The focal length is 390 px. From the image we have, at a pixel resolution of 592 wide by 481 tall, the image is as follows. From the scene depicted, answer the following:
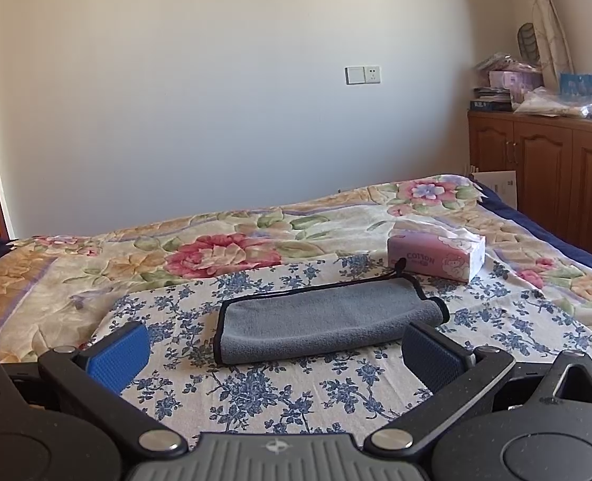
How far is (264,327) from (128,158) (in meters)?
1.553

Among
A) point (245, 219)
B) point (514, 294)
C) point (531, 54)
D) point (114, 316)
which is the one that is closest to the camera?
point (514, 294)

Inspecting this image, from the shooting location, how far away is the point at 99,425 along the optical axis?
0.063 m

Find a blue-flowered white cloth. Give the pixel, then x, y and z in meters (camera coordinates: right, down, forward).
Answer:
[274,385], at (-0.023, 0.163, 0.422)

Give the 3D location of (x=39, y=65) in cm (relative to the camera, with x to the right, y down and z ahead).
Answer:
(-128.6, -88.4, 153.2)

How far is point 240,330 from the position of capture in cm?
52.7

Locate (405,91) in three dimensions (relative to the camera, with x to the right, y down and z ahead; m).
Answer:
(0.572, -0.766, 1.872)

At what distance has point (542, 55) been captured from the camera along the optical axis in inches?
59.12

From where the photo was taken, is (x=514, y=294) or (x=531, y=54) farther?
(x=531, y=54)

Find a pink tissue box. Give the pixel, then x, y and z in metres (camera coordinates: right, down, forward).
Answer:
(436, 256), at (0.235, 0.028, 0.629)

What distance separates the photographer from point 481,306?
51.6 cm

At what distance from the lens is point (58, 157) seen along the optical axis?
1.705 metres

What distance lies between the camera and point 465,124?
1.967m

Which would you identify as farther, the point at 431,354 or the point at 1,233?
the point at 1,233

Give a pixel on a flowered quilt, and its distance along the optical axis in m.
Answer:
(11, 290), 0.687 m

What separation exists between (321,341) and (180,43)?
1.674 m

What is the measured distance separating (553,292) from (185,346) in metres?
0.603

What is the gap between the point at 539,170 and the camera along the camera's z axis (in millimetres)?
1455

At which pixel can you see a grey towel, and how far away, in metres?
[322, 321], 0.533 metres

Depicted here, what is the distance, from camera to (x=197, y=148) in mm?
1818

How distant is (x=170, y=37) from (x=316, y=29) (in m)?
0.703
